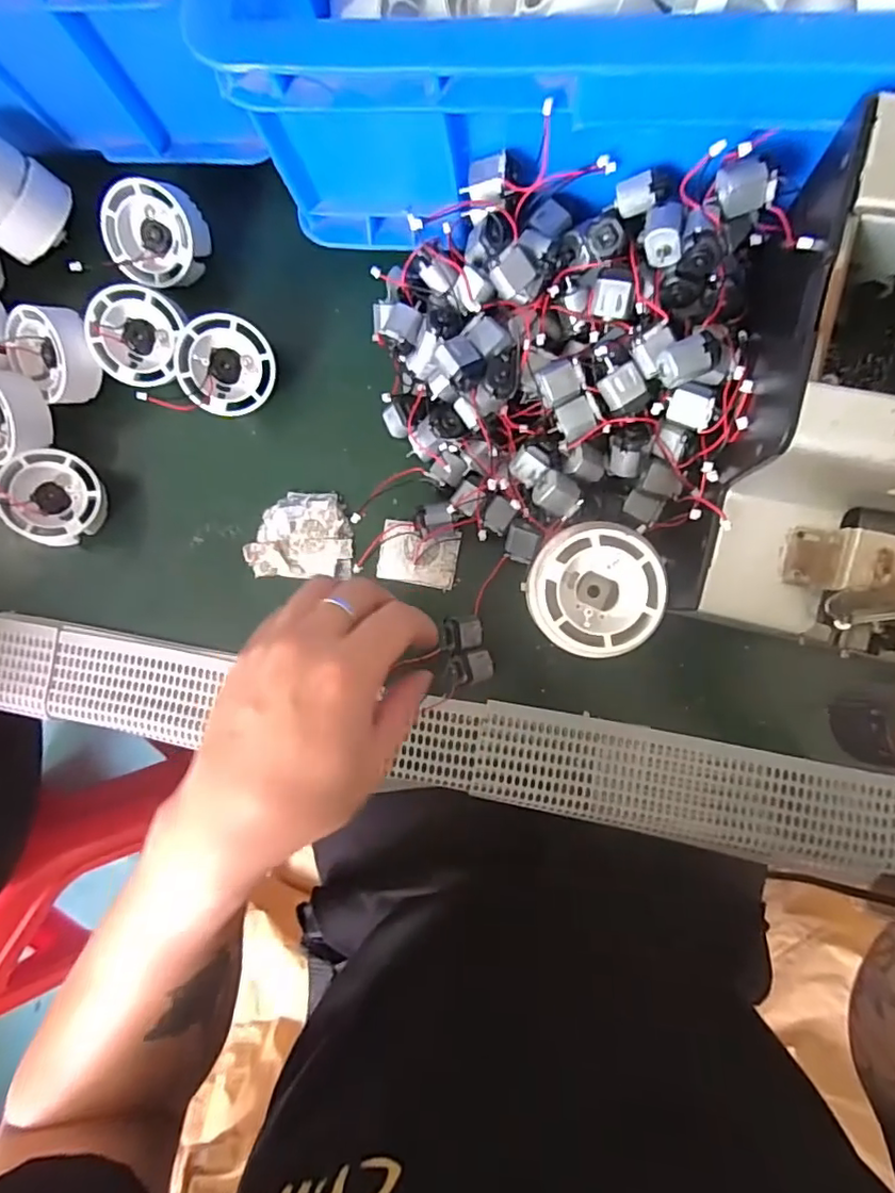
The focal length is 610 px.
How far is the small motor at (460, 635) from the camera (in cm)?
34.2
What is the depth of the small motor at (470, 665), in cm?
34.6
